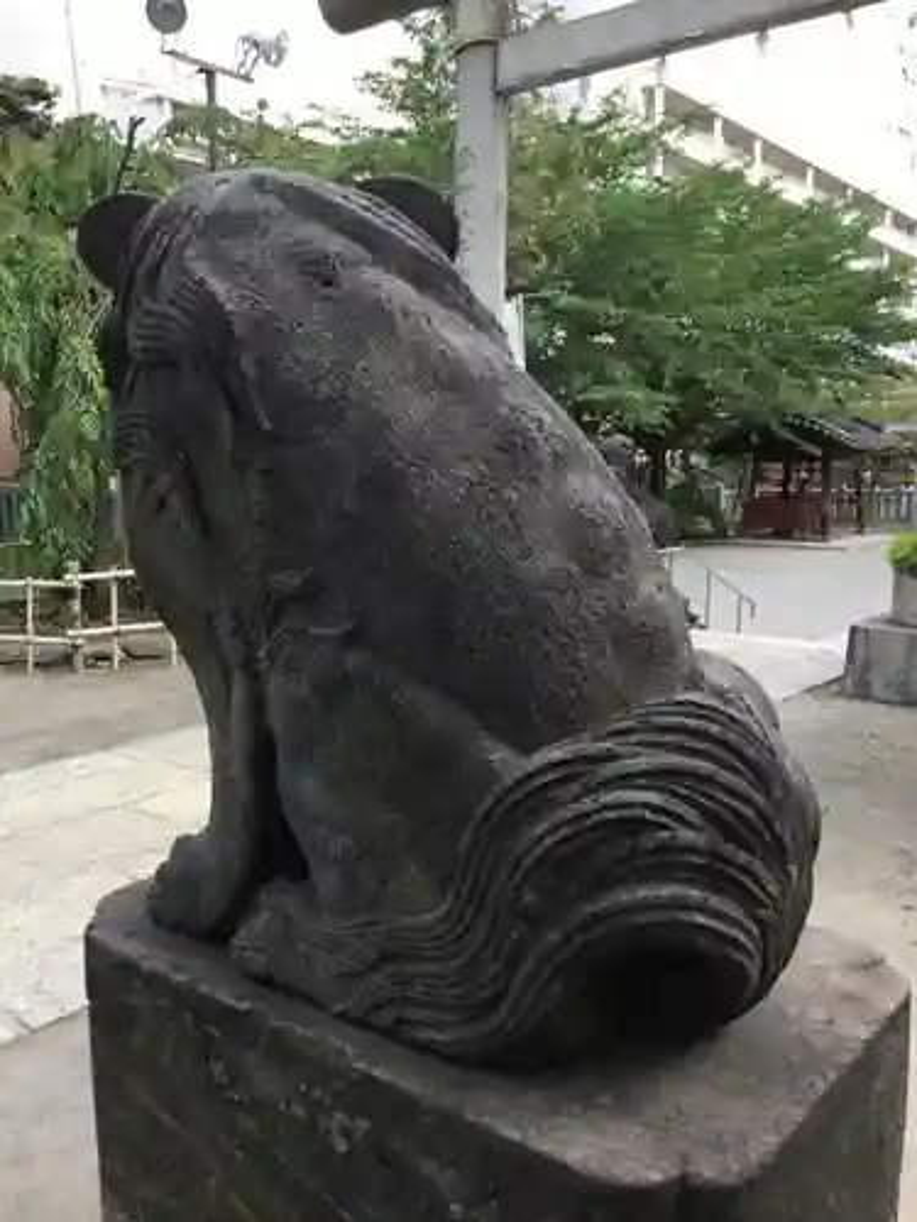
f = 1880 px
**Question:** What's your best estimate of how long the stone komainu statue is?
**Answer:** about 0.88 m

